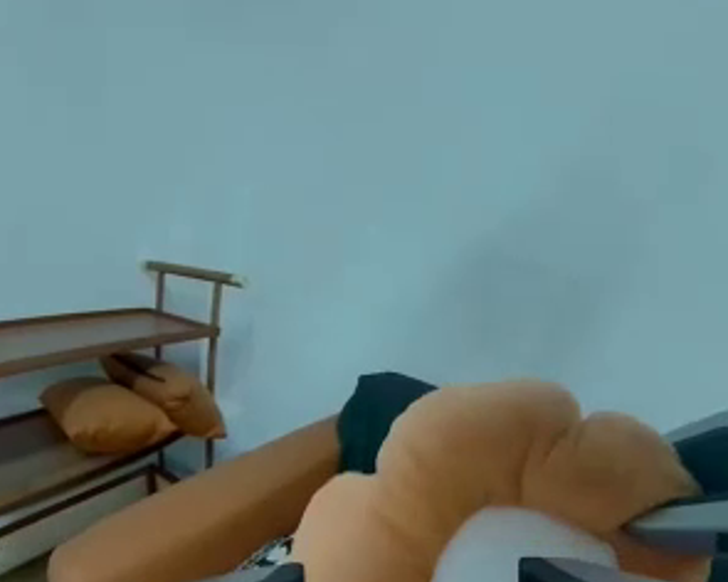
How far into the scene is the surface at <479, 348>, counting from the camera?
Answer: The depth is 71.8 centimetres.
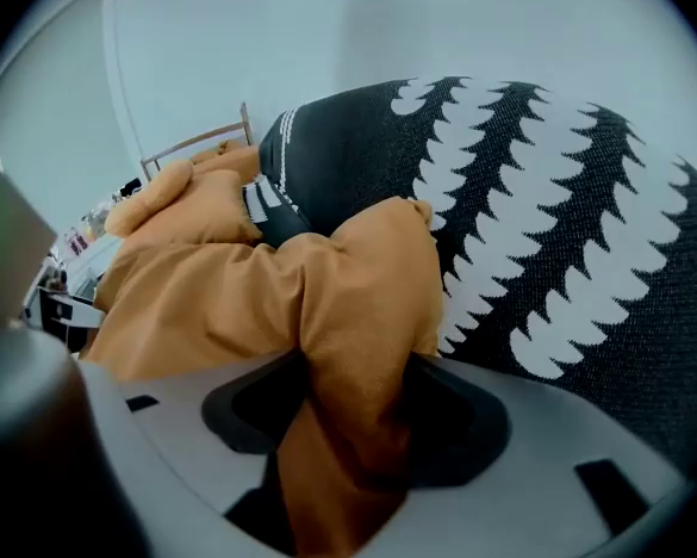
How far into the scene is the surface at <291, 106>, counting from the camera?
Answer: The depth is 50.6 centimetres.
